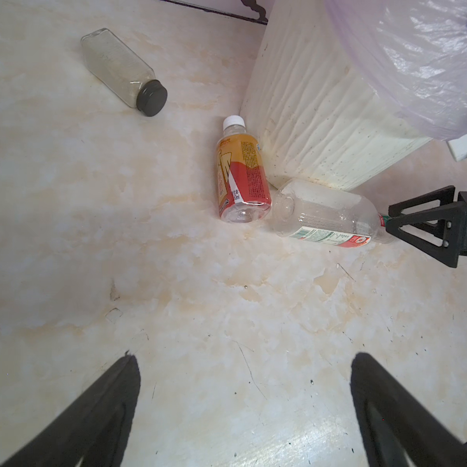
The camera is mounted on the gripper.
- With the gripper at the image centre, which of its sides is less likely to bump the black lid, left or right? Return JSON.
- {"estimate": "right"}
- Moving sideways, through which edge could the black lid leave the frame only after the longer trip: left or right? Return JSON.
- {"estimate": "right"}
